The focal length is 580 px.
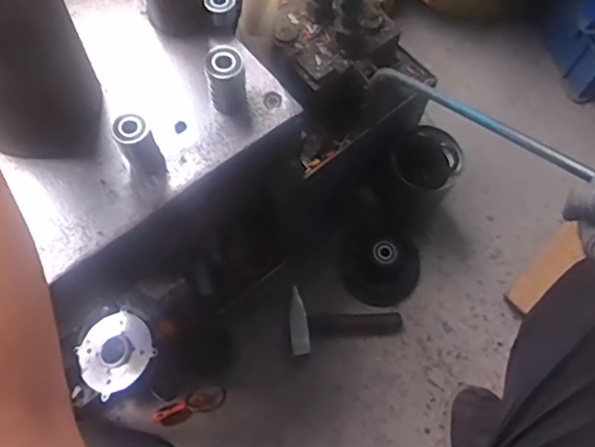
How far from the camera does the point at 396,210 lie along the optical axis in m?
1.046

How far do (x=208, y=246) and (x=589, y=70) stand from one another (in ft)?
2.749

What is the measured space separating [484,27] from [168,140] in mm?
897

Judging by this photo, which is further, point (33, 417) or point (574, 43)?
point (574, 43)

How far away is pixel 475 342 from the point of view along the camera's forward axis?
1011mm

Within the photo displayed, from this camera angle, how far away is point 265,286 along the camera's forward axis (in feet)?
3.172

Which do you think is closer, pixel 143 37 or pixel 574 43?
pixel 143 37

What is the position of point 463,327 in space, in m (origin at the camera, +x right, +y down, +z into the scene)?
(0.291, 0.183, 1.019)

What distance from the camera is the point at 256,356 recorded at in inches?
37.20

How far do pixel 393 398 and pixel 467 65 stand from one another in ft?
2.345

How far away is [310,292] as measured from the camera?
0.991 meters

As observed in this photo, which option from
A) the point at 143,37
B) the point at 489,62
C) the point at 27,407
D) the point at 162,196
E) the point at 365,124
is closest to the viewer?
the point at 27,407

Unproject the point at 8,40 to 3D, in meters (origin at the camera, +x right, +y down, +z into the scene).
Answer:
(-0.230, -0.146, 0.462)

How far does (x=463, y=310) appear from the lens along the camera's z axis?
3.379 feet

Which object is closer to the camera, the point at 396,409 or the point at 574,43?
the point at 396,409

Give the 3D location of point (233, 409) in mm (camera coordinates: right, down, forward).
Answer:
(-101, 295, 921)

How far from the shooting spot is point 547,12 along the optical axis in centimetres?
120.5

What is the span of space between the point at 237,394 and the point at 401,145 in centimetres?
48.2

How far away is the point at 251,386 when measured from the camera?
0.932 m

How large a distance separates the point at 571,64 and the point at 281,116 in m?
0.852

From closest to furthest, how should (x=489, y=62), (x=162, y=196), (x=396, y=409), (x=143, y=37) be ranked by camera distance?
(x=162, y=196) < (x=143, y=37) < (x=396, y=409) < (x=489, y=62)

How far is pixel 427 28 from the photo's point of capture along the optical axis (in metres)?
1.268

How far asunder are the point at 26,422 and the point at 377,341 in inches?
31.85
